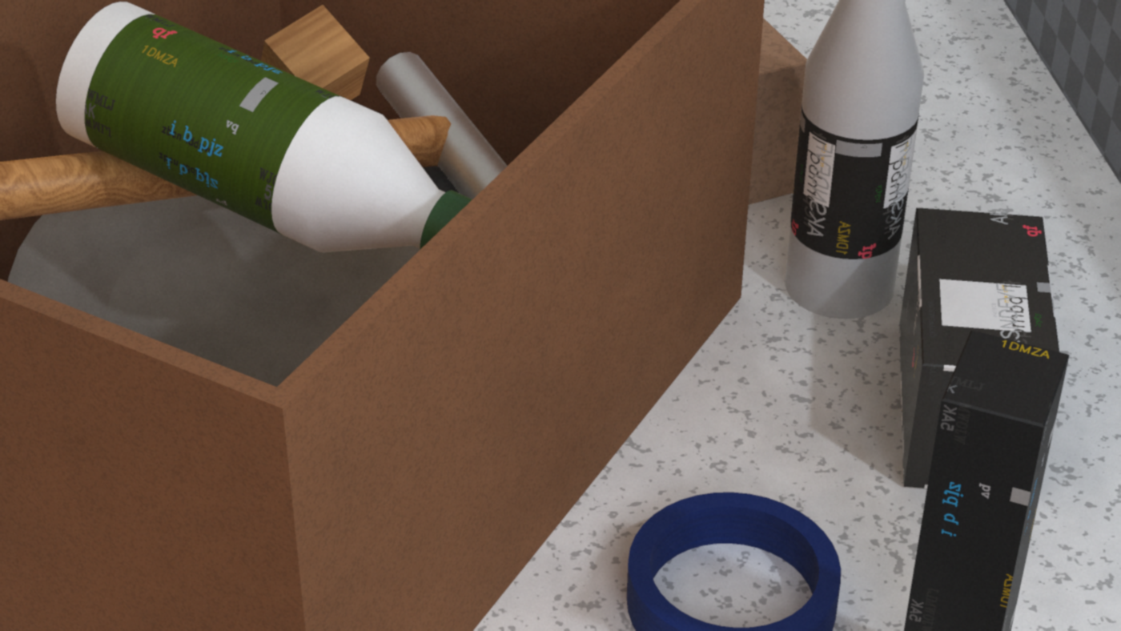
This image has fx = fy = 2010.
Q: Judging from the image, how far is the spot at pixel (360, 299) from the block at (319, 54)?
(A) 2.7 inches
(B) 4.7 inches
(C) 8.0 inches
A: B
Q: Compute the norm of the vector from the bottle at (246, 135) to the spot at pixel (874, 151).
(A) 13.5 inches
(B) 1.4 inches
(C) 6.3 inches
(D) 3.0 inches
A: A
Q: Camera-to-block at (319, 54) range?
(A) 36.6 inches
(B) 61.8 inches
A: A
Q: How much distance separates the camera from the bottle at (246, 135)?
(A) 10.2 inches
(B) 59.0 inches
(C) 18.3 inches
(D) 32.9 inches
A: D
